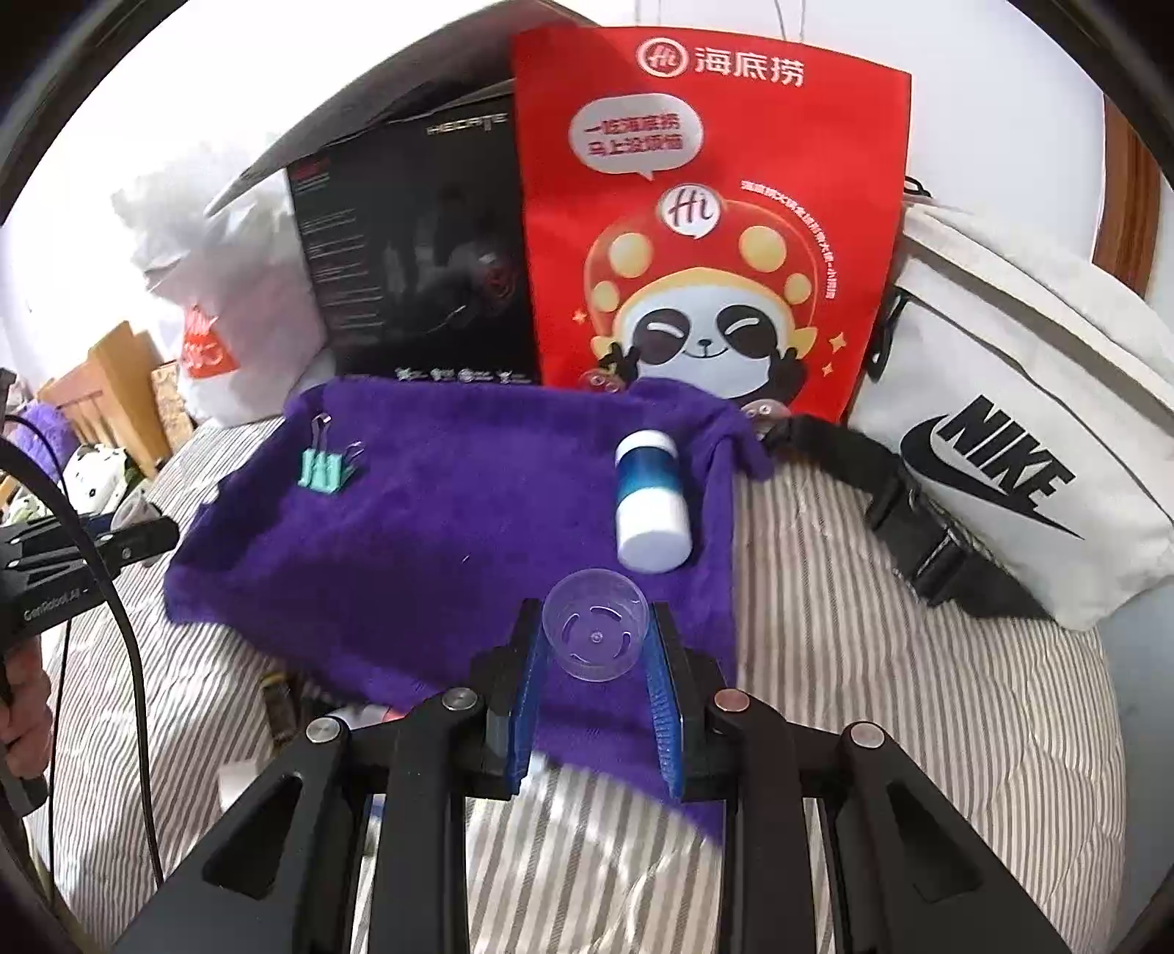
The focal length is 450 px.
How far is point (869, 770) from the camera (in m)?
0.053
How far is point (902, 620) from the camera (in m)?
0.203
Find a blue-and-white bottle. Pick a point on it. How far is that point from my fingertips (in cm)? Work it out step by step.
Where the fingertips would meet: at (600, 623), depth ≈ 12.9 cm
Blue-and-white bottle: at (650, 507), depth ≈ 21.6 cm
Forward = object depth − fingertip depth = 21.6 − 12.9 = 8.7 cm
Right of the fingertips ≈ 2.5 cm
Down from the fingertips ≈ -3.2 cm
Straight-line distance = √(forward² + right² + down²) = √(8.7² + 2.5² + (-3.2)²) = 9.6 cm
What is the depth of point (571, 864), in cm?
13.6
